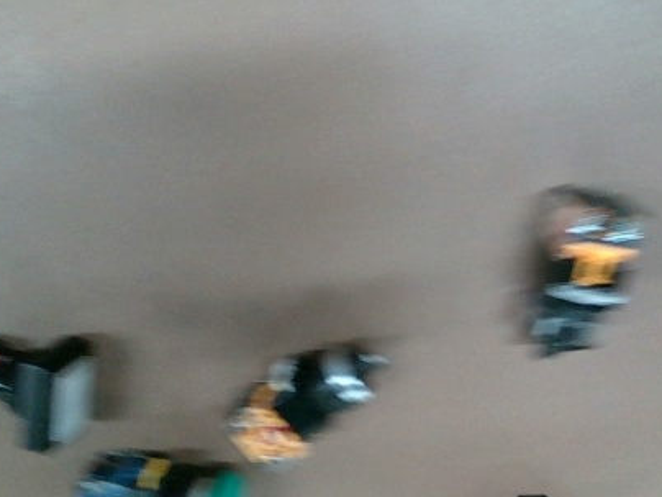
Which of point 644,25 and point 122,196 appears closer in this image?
point 644,25

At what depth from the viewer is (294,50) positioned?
274mm

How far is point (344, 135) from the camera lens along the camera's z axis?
11.15 inches

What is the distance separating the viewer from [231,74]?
11.02 inches

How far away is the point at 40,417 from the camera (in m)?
0.306

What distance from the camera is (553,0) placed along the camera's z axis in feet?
0.849

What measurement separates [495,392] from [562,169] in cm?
11.7

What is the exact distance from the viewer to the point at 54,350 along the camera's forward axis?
1.028ft

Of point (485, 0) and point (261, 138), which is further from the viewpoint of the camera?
point (261, 138)

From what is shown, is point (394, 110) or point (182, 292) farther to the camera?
point (182, 292)

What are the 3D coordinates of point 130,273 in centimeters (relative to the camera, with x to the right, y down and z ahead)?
(-9.7, 1.2, 31.3)

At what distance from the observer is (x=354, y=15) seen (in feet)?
0.879

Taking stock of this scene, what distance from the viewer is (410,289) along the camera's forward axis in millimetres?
303

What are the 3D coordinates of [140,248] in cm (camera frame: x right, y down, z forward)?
(-9.0, 0.0, 30.9)

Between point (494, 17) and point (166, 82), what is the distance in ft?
0.468

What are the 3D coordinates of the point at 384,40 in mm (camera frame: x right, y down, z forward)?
(23, -88, 270)

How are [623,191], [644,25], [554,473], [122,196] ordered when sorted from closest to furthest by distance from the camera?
[644,25]
[623,191]
[122,196]
[554,473]

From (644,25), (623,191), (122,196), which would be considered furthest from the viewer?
(122,196)

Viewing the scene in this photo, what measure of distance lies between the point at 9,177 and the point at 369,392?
20.0 centimetres

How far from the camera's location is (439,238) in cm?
29.4

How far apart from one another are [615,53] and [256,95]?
154mm

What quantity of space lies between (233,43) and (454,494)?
0.833 ft

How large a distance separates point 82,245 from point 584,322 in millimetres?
235
